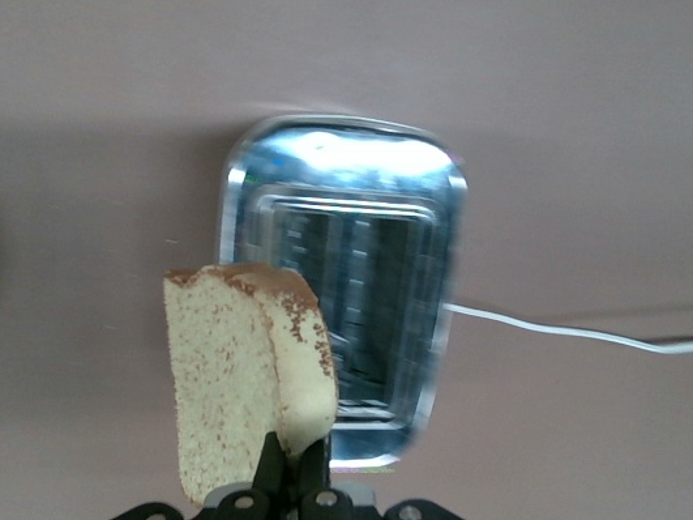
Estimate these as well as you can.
In this image, is the spot at pixel <674, 349> over 100 cm away from the camera?
no
From the camera, how far is the bread at pixel <231, 378>? Round it.
17 cm
Check which of the spot at pixel <161, 259> and the spot at pixel <219, 503> is farther from the camera.
the spot at pixel <161, 259>
In terms of depth, which comes first from the camera: the spot at pixel <581, 342> or the spot at pixel <123, 276>?
the spot at pixel <123, 276>
The spot at pixel <507, 150> — depth? Round it.
51 cm
